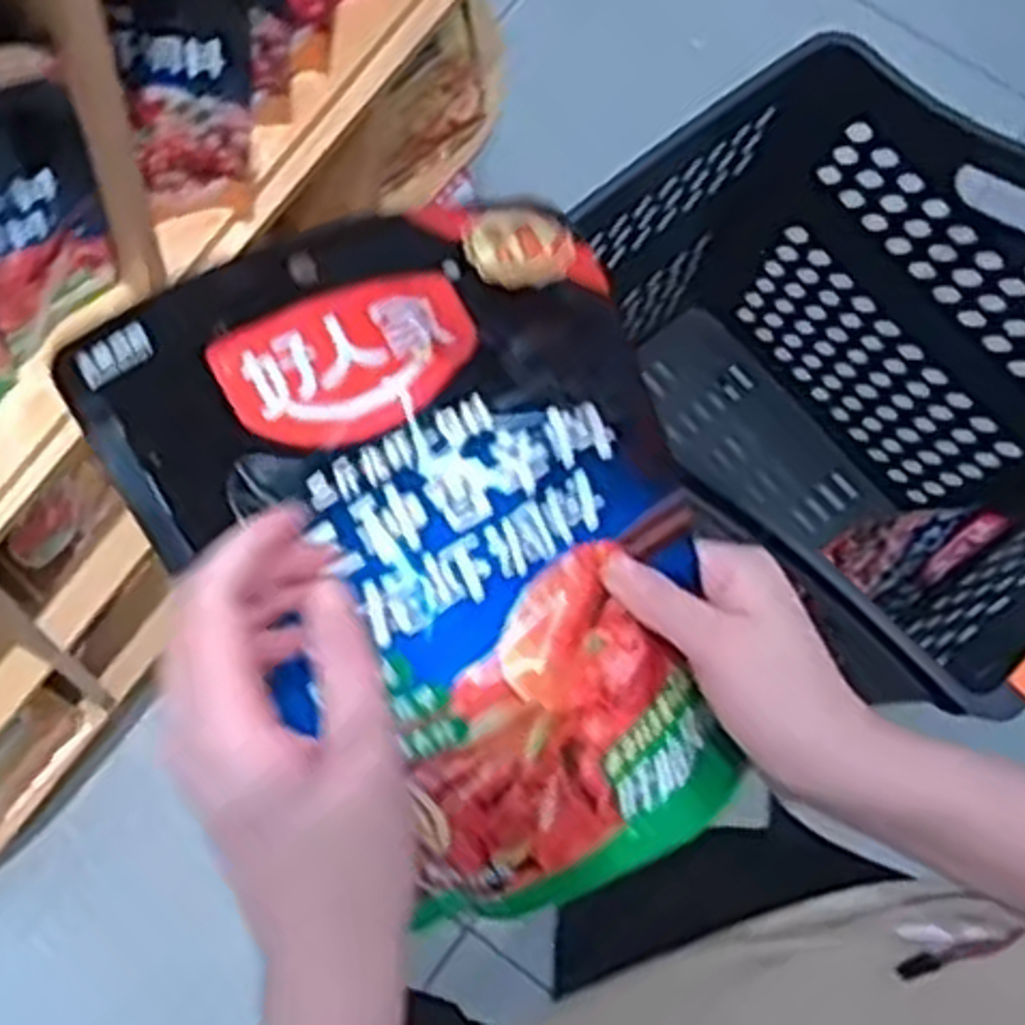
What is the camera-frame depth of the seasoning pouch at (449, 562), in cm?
45.2
